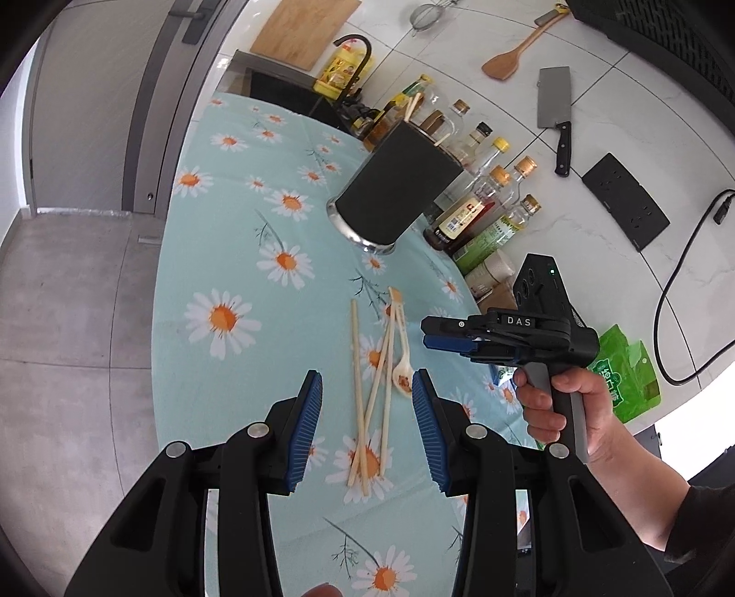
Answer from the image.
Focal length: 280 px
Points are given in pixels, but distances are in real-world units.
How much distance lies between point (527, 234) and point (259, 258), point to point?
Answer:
47.1 cm
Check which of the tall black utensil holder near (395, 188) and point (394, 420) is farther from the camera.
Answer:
the tall black utensil holder near (395, 188)
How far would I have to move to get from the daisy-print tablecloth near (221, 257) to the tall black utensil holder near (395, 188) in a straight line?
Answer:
21.2 cm
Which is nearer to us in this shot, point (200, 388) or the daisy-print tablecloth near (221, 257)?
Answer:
point (200, 388)
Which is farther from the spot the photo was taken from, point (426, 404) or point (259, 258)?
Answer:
point (259, 258)
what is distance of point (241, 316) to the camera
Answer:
21.5 cm
